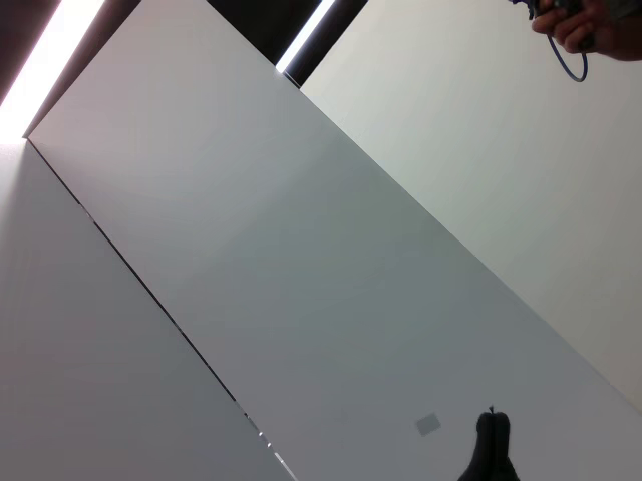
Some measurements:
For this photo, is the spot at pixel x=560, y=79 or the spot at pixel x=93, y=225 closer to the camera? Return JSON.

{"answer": "spot at pixel x=93, y=225"}

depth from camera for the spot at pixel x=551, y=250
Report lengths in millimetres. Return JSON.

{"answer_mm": 1639}

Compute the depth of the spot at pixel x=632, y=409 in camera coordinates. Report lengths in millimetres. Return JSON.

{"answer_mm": 643}

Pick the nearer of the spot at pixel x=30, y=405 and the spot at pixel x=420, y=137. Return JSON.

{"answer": "spot at pixel x=30, y=405"}

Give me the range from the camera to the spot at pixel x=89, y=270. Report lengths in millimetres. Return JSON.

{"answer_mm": 794}

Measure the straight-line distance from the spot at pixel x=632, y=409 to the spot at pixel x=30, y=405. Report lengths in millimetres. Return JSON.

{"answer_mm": 610}

